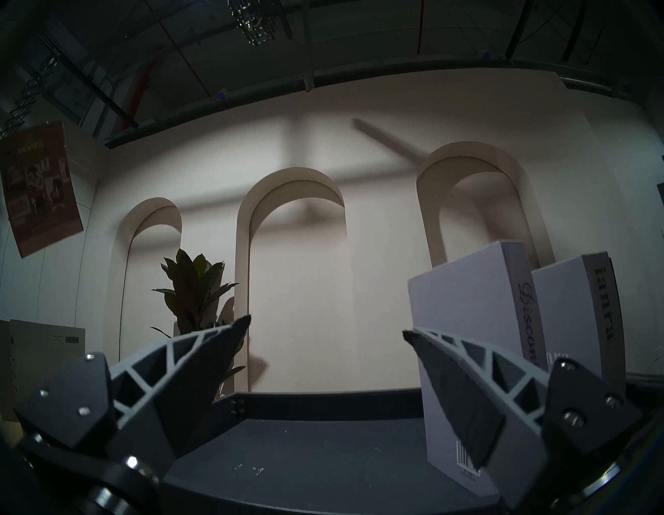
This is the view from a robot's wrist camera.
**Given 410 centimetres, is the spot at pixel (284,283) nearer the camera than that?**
Yes.

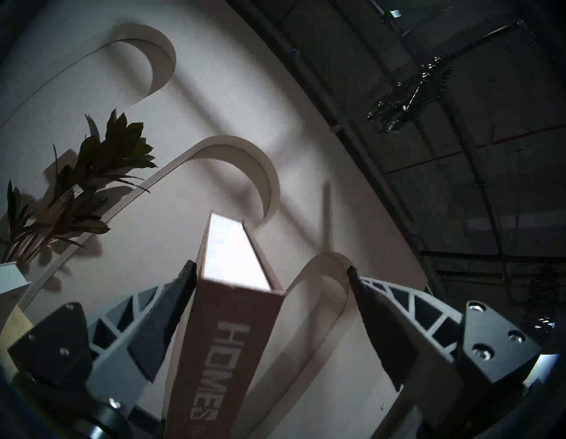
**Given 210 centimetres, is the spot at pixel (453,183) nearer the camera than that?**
No.

